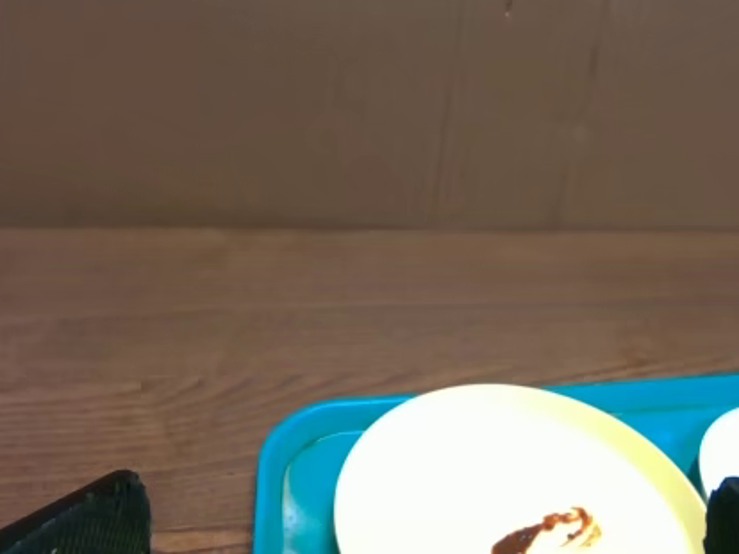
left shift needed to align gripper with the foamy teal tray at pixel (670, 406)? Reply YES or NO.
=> NO
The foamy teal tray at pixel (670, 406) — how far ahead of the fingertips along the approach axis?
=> Around 25.0 cm forward.
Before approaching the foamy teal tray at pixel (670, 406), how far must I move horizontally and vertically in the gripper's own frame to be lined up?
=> The gripper should go 16.5 cm right and 16.6 cm down.
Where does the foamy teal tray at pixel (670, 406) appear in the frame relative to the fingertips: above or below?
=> The foamy teal tray at pixel (670, 406) appears above the fingertips in the frame.
